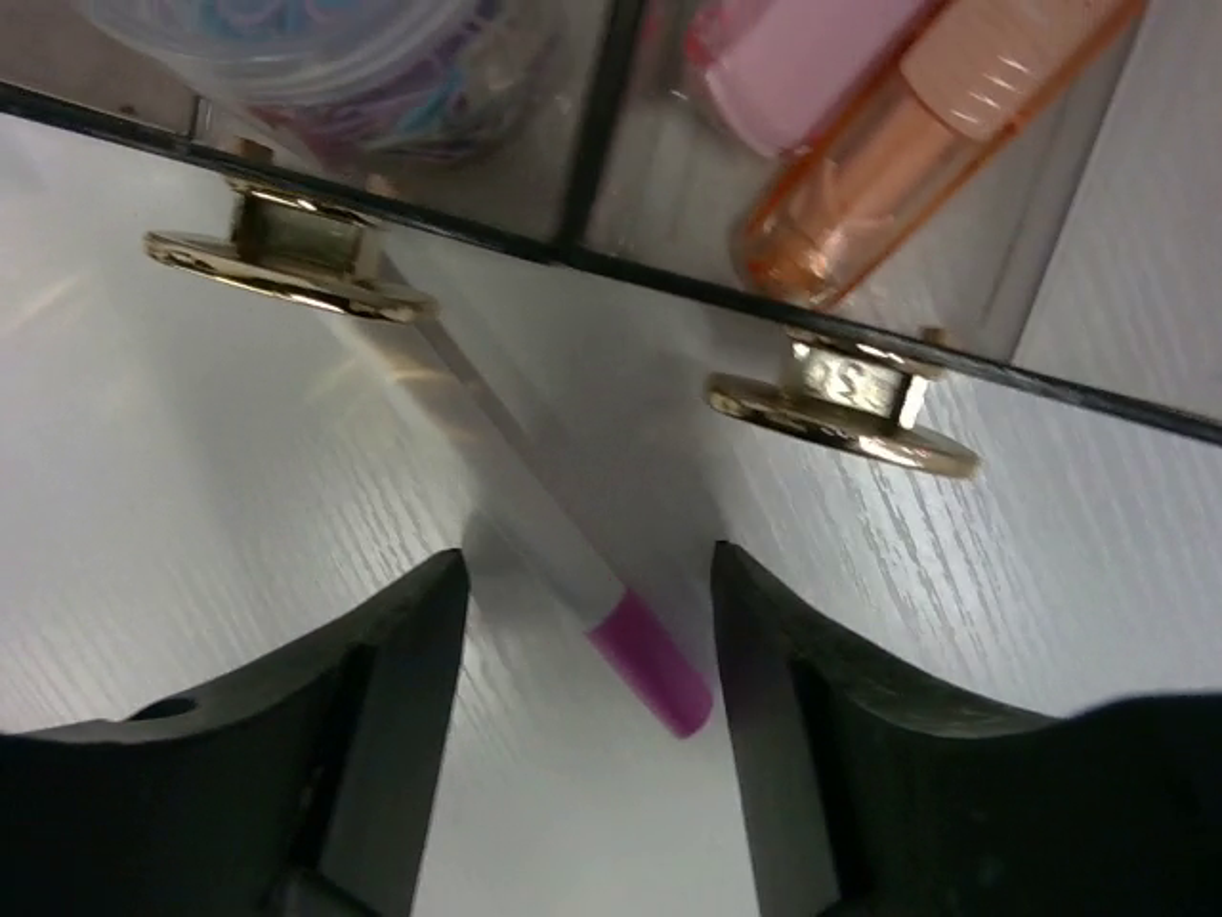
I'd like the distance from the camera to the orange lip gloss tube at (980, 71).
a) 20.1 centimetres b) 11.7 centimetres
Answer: b)
